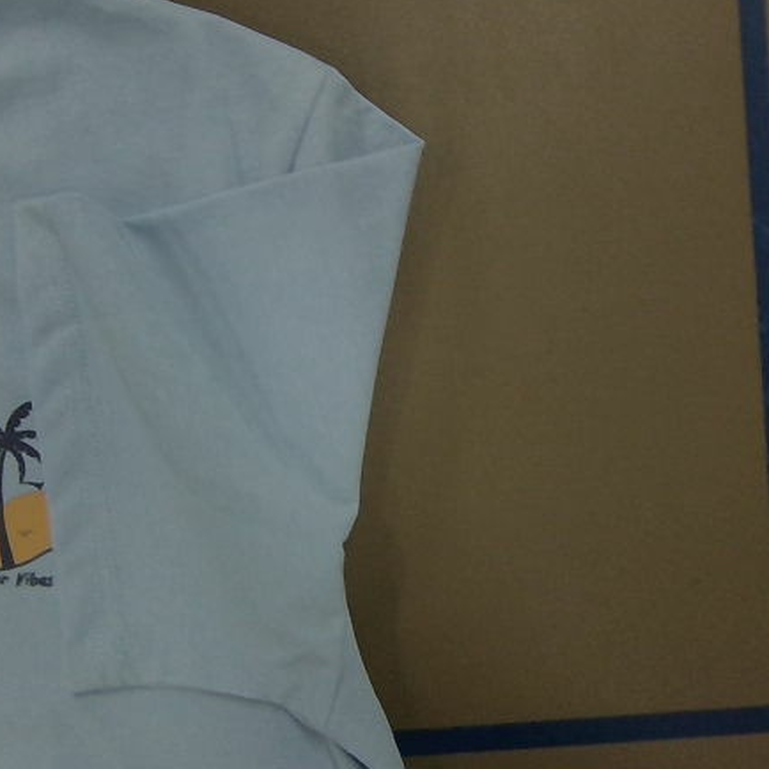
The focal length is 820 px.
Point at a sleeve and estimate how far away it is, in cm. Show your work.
Location: (204, 334)
Endpoints: (35, 408), (366, 419)
Span in pixels = sqrt((366 - 35)^2 + (419 - 408)^2) = 331 px
Real span: about 12.2 cm
Distance = focal length * real span / span in pixels = 820 * 12.2 / 331 = 30.2 cm
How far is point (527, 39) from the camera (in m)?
0.305
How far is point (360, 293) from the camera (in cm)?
29.7
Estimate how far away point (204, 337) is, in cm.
30.2
